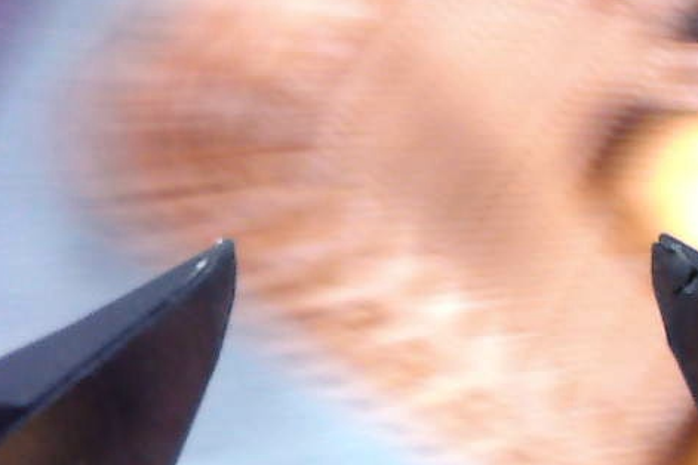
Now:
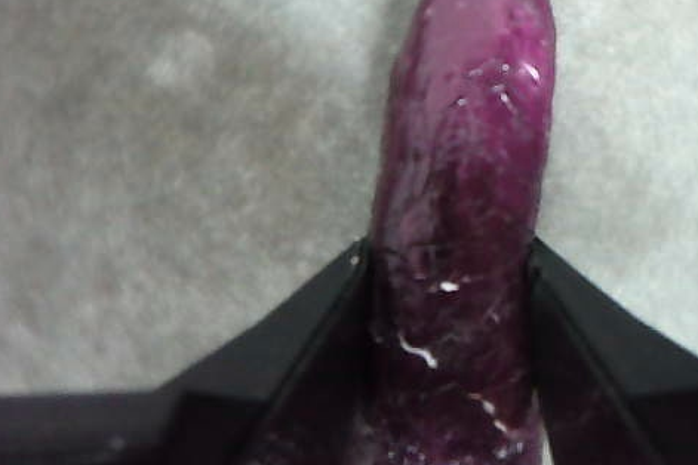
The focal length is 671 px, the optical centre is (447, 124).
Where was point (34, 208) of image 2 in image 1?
out of view
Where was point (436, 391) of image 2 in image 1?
out of view
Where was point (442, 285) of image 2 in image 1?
out of view
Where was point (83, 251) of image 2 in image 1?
out of view
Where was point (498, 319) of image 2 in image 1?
moved
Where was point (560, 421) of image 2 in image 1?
on the gripper
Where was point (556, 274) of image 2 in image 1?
on the gripper
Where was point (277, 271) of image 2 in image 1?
out of view
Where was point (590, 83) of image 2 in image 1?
[89, 77]
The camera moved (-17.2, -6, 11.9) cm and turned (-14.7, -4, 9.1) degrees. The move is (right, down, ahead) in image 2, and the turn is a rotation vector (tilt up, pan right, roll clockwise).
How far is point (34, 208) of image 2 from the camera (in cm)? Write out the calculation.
Match in image 1: out of view, so can't triangulate
Depth by eye ≈ 15.6 cm
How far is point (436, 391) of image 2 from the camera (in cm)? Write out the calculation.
Match in image 1: out of view, so can't triangulate
Depth by eye ≈ 10.9 cm
